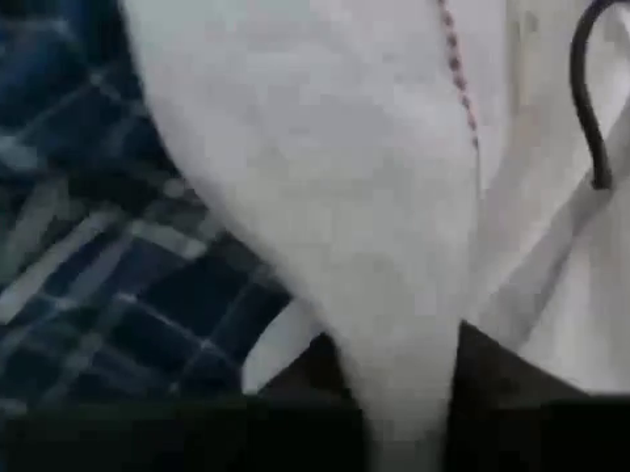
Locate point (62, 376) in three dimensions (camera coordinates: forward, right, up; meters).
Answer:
(0.131, -0.074, -0.042)

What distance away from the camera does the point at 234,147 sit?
0.371 ft

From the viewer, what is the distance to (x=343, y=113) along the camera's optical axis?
11.4cm

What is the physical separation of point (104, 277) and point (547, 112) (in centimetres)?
15.3

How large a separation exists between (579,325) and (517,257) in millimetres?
28

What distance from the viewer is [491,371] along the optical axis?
0.203 feet

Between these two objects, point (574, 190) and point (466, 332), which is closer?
point (466, 332)

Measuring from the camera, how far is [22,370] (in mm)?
127

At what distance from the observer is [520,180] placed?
0.135 m

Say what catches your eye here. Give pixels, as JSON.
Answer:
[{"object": "white shirt", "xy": [365, 249]}]

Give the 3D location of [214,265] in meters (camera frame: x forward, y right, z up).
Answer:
(0.142, -0.032, -0.010)

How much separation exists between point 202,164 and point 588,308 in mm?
122

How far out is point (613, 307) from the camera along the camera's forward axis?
0.120 metres

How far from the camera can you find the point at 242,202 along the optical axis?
0.112 m

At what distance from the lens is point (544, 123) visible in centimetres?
13.9

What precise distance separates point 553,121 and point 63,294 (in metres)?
0.164

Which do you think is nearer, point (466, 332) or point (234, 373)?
point (466, 332)
